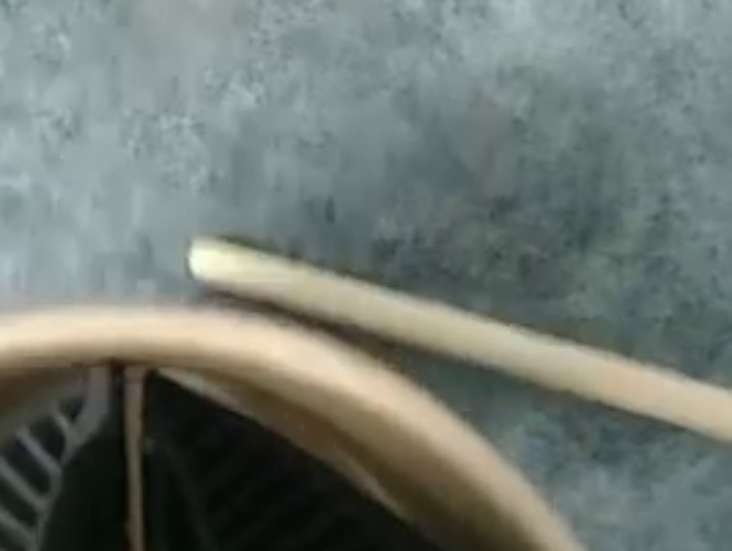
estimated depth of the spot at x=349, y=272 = 16 centimeters
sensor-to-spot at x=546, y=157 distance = 16 centimeters
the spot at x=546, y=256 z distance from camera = 16 centimeters
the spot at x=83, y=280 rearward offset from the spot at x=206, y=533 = 6 centimeters
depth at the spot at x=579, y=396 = 15 centimeters
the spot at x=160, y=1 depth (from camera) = 16 centimeters
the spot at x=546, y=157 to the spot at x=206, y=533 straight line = 8 centimeters
